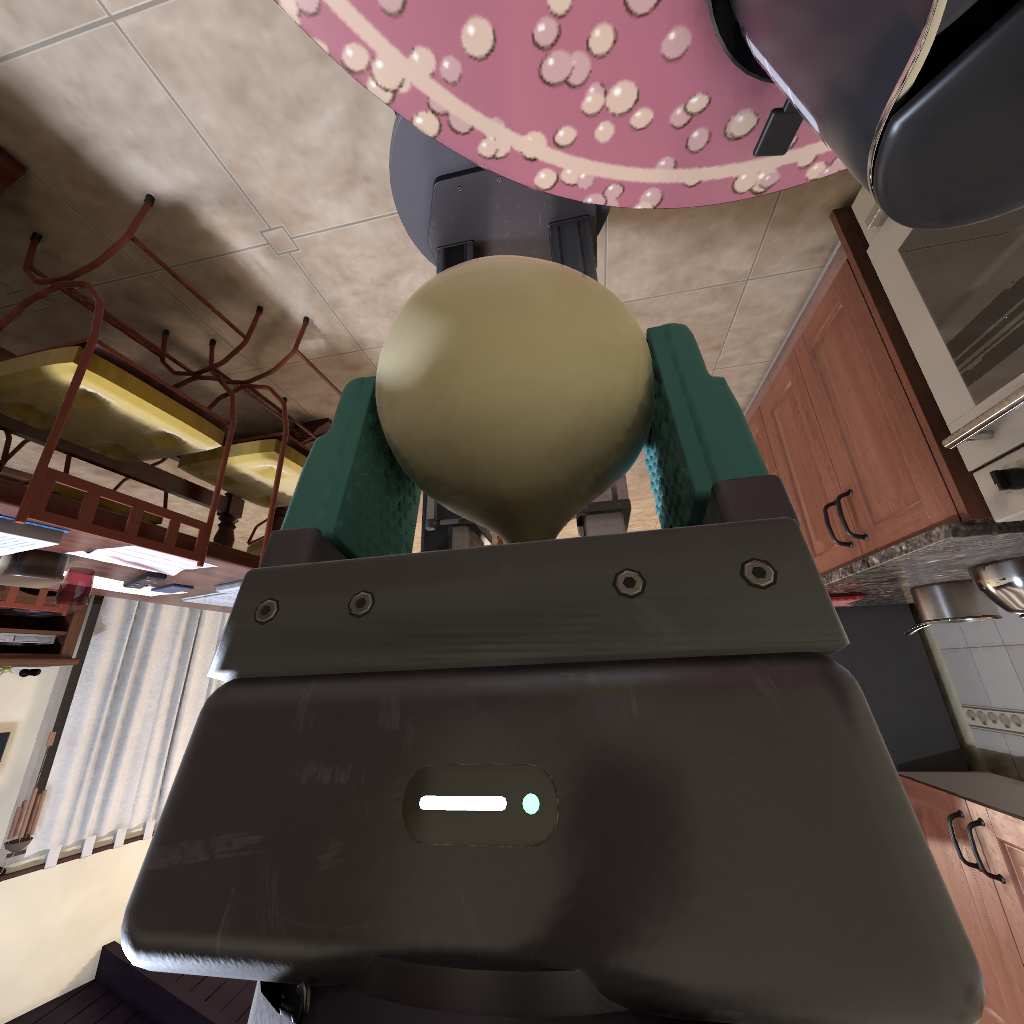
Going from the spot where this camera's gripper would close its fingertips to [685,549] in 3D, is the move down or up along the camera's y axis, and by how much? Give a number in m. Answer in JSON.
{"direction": "down", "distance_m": 0.038}

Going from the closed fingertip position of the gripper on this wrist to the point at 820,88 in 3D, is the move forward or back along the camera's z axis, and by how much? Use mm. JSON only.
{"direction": "forward", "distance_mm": 70}

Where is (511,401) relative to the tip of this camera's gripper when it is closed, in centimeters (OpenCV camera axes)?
(-0.2, 1.1, -4.4)

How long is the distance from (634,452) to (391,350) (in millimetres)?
62

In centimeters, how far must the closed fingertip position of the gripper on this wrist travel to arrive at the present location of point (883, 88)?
19.9

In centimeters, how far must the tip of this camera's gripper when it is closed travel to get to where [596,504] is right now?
52.4

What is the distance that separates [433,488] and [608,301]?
0.190ft

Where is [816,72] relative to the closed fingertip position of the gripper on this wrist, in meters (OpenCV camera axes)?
(0.140, -0.173, 0.070)

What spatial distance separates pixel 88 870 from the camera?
8.707ft

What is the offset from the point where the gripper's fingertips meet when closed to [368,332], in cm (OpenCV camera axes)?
(-49.6, -58.6, 132.7)

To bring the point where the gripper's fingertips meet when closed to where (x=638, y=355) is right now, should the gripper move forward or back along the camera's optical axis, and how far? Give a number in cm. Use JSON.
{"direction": "back", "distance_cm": 3.5}

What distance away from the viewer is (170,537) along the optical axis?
3.205 ft

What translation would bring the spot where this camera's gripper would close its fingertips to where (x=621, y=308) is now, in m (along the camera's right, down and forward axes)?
(0.023, -0.013, -0.034)

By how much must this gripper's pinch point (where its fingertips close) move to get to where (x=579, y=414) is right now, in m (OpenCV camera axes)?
(0.012, 0.012, -0.041)

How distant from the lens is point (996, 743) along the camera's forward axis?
57.80 inches

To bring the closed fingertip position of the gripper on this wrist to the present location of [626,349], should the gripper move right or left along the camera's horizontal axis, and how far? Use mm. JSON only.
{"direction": "right", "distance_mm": 23}

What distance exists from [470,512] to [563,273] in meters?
0.06

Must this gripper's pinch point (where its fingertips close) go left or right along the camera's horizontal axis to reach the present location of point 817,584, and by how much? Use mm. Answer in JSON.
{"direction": "right", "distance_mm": 40}

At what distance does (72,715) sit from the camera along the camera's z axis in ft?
8.65

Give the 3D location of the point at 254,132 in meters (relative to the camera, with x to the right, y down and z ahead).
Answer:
(-0.557, -0.821, 0.913)
